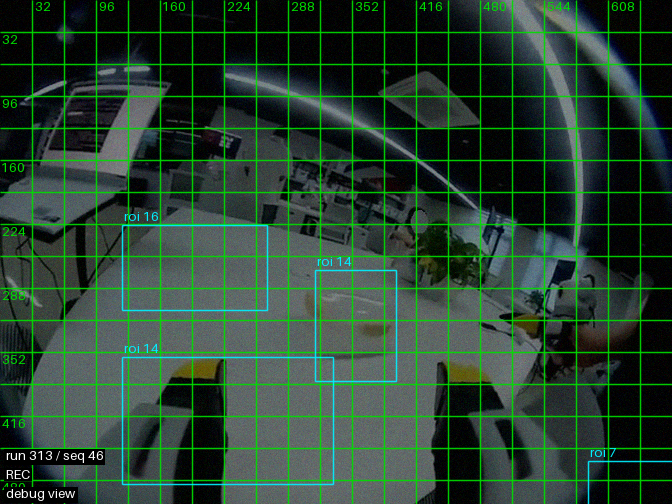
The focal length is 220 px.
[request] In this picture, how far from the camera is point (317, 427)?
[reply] ~7.8 inches
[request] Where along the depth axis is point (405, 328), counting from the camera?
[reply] ~20.8 inches
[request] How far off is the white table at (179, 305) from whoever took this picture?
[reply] ~11.9 inches
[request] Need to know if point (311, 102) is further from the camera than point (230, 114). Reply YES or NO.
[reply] NO
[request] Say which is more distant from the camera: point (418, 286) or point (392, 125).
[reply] point (392, 125)
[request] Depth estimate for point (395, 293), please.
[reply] ~30.7 inches
